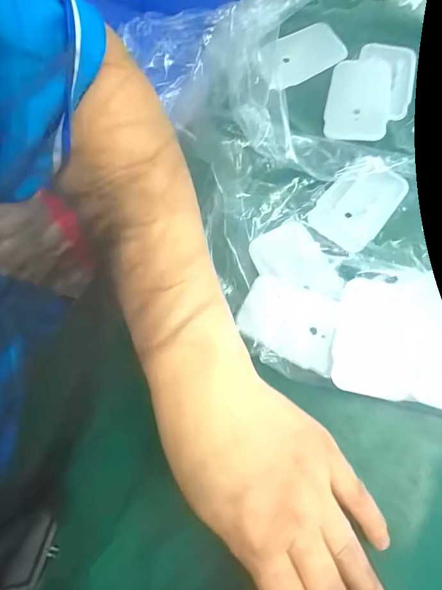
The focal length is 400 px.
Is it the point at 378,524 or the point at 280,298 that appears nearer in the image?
the point at 378,524

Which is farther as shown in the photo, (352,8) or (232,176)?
(352,8)

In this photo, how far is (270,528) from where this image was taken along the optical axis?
0.170 meters

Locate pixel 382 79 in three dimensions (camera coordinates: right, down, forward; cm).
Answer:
(12.3, -16.3, 30.2)

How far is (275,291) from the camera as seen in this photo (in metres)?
0.257

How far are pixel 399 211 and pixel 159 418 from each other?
0.683 ft

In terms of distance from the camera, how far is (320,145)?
28.9 centimetres

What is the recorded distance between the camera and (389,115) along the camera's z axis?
29.5 centimetres

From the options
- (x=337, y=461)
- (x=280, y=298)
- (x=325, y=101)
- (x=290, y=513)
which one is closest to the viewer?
(x=290, y=513)

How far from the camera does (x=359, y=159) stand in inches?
11.08

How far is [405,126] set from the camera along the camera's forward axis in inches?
11.47

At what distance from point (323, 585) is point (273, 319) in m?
0.136

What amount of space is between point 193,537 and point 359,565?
3.74 inches

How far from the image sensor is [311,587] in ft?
0.568

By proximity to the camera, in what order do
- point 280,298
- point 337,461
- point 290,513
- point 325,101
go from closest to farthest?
point 290,513
point 337,461
point 280,298
point 325,101

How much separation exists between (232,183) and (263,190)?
0.021 metres

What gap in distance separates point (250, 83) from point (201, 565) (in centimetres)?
28.9

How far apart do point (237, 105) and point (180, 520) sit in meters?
0.262

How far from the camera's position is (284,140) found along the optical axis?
11.07 inches

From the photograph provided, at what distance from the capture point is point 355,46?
1.041 ft

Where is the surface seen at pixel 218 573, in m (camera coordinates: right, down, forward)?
(-0.001, 0.159, 0.228)

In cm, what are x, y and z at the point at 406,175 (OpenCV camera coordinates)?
(13.0, -8.4, 27.8)

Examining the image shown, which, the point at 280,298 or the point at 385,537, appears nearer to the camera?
the point at 385,537
